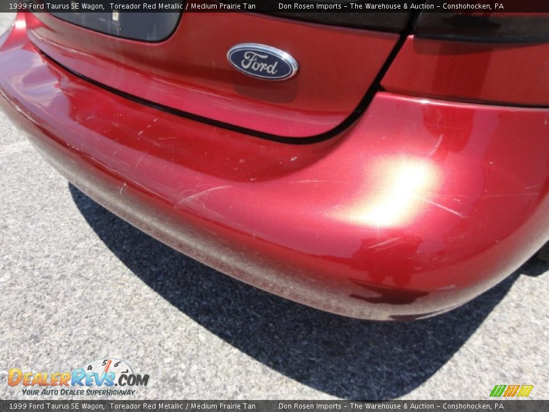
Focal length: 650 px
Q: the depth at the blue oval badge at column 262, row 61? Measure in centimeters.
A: 121.4
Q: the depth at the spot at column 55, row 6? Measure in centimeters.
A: 161.1
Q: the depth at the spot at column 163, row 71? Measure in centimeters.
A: 138.9
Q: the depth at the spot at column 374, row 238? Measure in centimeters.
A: 108.8
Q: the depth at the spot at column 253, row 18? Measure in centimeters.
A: 119.6
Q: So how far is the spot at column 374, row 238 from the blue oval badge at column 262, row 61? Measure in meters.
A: 0.397
